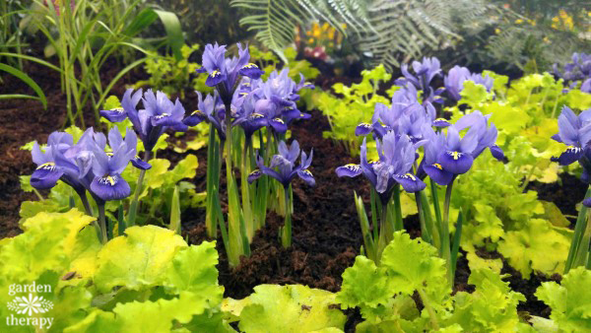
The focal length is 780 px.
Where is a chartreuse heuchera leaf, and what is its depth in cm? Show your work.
Location: (137, 258)
Edges: (94, 279), (181, 237)
Size in the image = √((181 - 94)² + (279 - 237)²) = 97 px
Physical size ≈ 5.4 cm
Distance = focal length × physical size / size in the image = 780 × 5.4 / 97 = 43.4 cm
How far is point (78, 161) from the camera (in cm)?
46.0
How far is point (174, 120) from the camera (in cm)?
52.5
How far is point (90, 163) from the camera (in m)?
0.46
